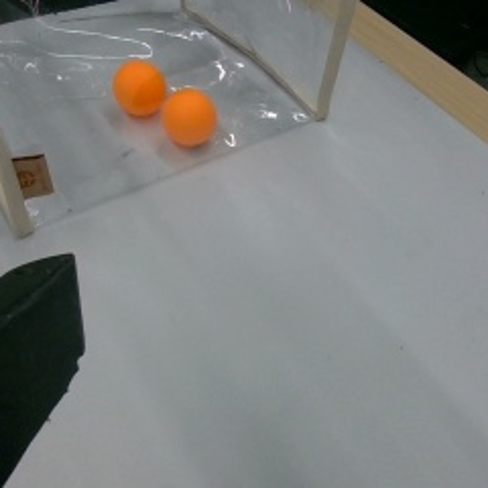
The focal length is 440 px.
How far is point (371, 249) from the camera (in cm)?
29.6
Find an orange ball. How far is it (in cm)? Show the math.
Pixel: (139, 78)
Edge pixels: (139, 59), (139, 114)
Apparent size = 114 - 59 = 55 px
True size ≈ 4.2 cm
Distance = focal length × true size / apparent size = 440 × 4.2 / 55 = 33.6 cm
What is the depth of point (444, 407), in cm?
23.9
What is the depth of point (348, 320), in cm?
26.5
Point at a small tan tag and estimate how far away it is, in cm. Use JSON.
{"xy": [31, 165], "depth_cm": 24.3}
